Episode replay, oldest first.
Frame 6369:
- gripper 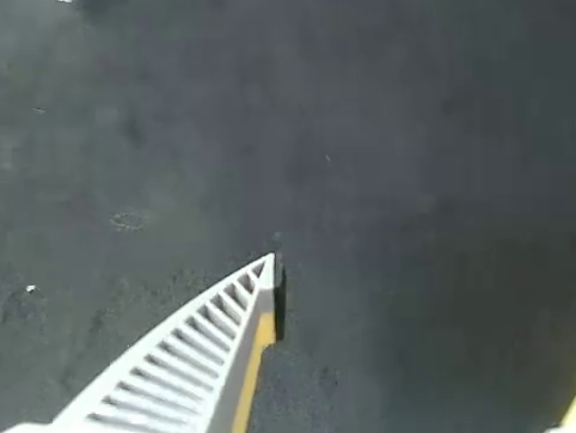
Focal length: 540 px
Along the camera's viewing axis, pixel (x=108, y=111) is 0.220 meters out.
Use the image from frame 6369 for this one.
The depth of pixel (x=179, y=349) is 0.103 meters.
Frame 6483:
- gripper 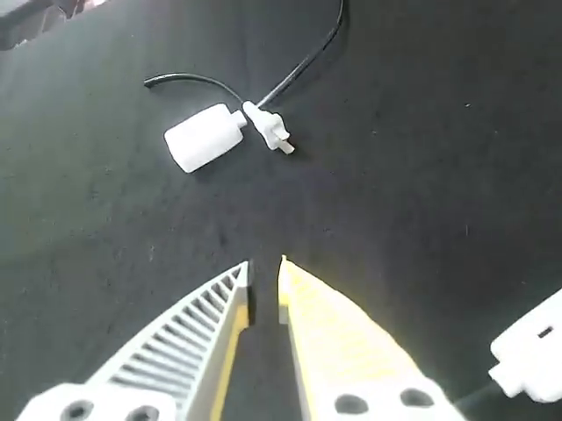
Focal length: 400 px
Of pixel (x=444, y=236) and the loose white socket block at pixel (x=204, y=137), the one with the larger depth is the loose white socket block at pixel (x=204, y=137).
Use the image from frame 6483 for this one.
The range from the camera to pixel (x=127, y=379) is 0.083 meters.
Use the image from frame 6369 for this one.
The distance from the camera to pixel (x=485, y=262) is 0.159 meters.
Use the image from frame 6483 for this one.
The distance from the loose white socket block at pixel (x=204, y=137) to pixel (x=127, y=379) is 0.217 meters.
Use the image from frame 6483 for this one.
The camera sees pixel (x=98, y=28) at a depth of 0.471 meters.
